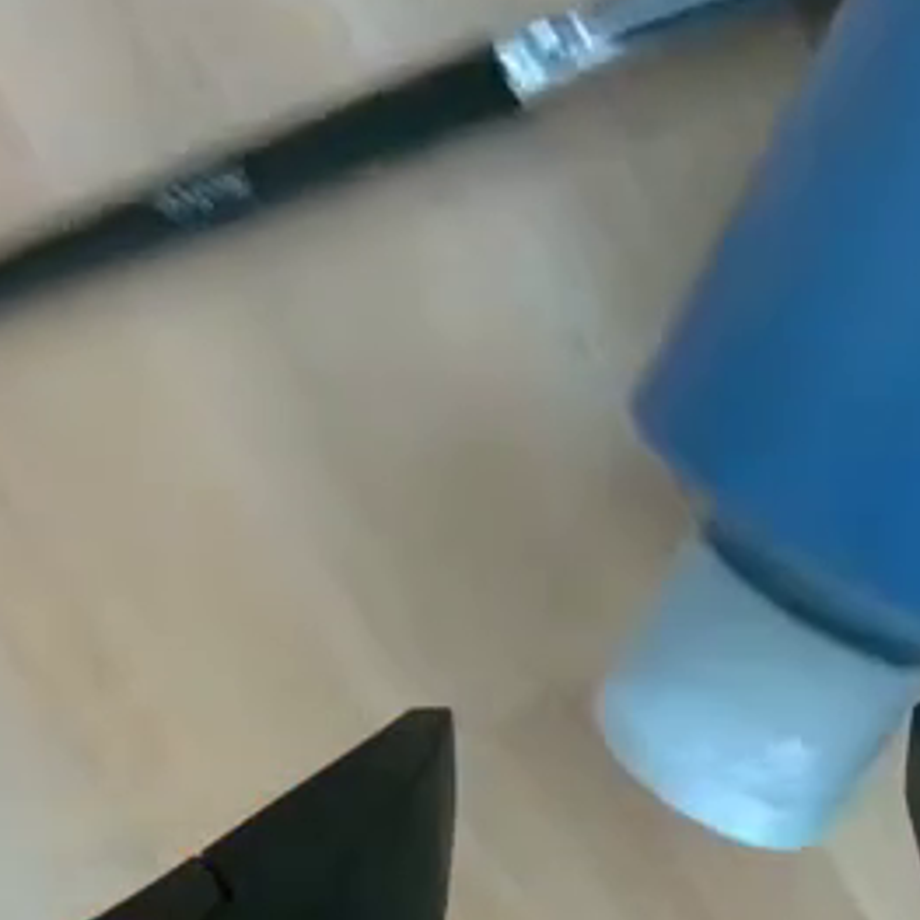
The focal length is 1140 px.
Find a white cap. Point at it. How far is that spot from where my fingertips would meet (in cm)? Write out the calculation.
Where the fingertips would meet: pixel (706, 771), depth ≈ 10.9 cm
White cap: pixel (750, 708), depth ≈ 10.8 cm
Ahead = object depth - fingertip depth = 10.8 - 10.9 = -0.1 cm
Right of the fingertips ≈ 0.4 cm
Down from the fingertips ≈ -0.6 cm
Total distance = √(ahead² + right² + down²) = √((-0.1)² + 0.4² + (-0.6)²) = 0.7 cm
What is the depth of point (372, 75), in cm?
13.1
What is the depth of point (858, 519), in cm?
9.2
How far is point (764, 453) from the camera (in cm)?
9.5
